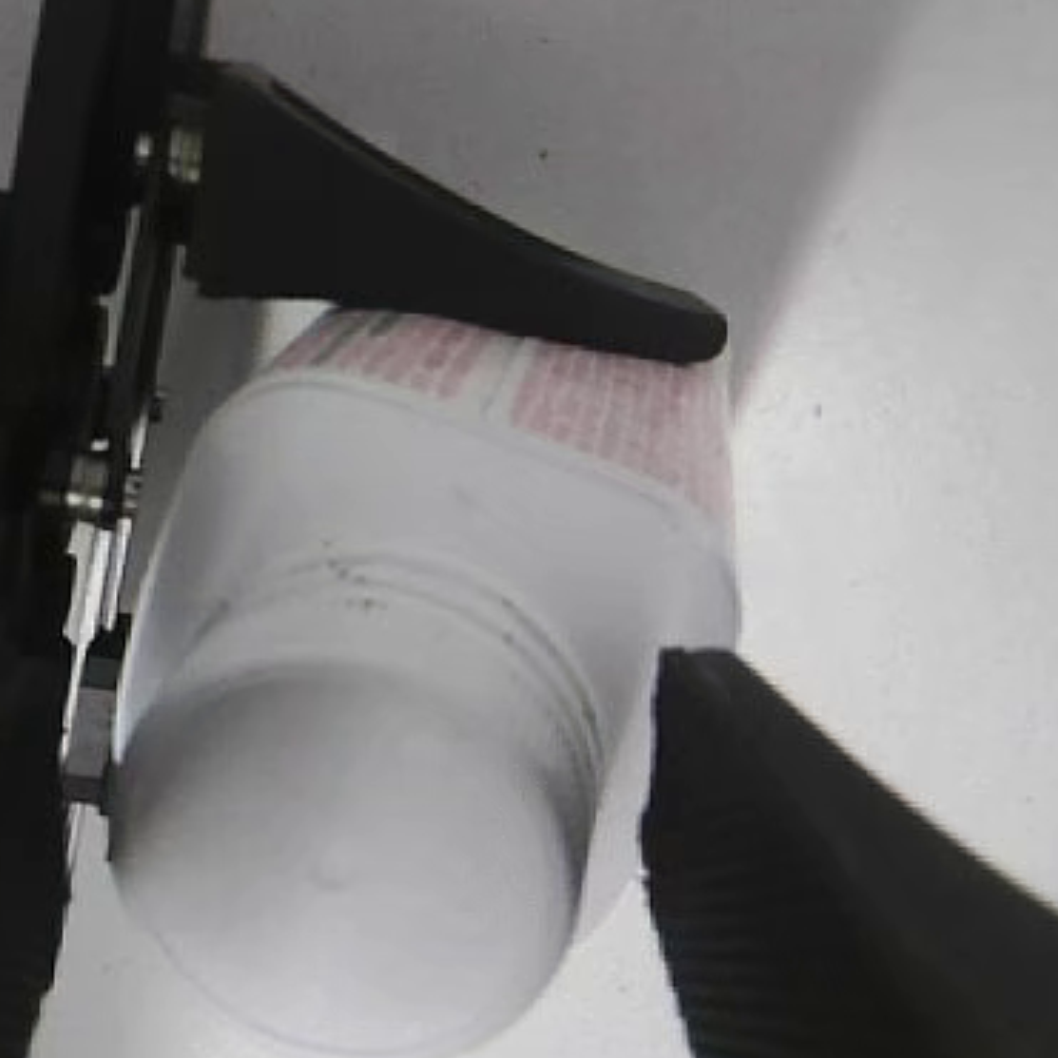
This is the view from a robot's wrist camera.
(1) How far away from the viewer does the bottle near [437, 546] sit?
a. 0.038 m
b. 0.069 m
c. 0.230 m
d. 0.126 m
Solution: d
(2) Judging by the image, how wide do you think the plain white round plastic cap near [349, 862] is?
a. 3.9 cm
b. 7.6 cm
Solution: a
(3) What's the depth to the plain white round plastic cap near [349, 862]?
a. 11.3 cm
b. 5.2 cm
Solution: a
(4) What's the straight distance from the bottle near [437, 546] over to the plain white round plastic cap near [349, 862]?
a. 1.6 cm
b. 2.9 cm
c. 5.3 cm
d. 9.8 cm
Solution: b
